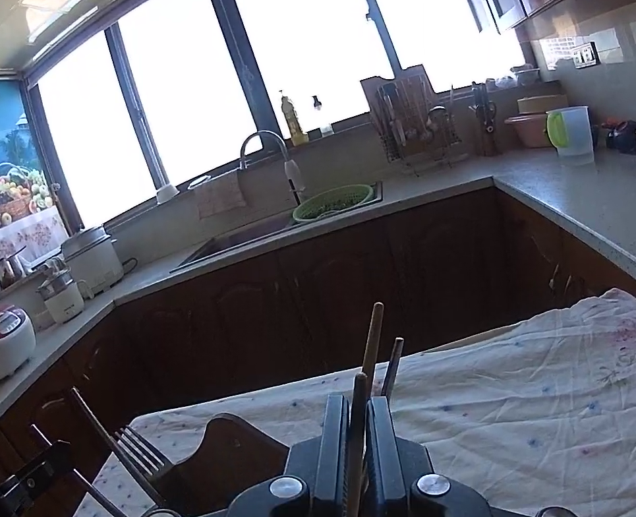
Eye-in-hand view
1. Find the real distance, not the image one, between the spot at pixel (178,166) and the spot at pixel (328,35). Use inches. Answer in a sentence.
Measured point to point, the spot at pixel (178,166) and the spot at pixel (328,35) are 39.8 in apart.
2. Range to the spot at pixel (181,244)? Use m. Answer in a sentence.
The spot at pixel (181,244) lies at roughly 1.949 m from the camera.
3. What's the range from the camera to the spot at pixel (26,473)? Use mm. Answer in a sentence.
The depth of the spot at pixel (26,473) is 151 mm.
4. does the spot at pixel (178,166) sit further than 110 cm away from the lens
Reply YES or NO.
YES
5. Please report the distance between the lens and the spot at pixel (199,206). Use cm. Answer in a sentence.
From the viewpoint of this photo, the spot at pixel (199,206) is 185.7 cm away.
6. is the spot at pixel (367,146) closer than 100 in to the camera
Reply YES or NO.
YES
